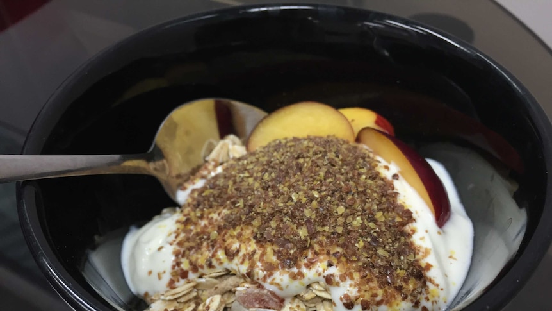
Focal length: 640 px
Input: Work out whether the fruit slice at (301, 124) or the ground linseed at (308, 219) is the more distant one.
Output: The fruit slice.
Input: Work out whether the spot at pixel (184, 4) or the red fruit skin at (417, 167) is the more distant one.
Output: The spot at pixel (184, 4).
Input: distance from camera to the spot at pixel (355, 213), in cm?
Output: 21.0 cm.
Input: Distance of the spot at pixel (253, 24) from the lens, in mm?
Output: 256 mm.
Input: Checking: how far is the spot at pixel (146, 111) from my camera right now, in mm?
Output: 258 mm.
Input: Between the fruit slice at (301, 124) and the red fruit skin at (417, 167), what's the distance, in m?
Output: 0.052 m.
